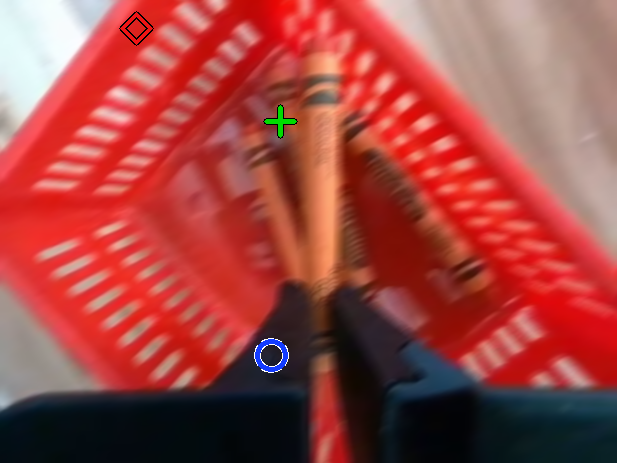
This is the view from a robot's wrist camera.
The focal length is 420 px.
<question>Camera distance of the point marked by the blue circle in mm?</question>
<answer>67</answer>
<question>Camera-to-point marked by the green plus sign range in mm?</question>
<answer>142</answer>
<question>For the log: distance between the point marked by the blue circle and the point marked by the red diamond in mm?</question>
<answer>82</answer>
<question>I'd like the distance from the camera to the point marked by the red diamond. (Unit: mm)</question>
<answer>97</answer>
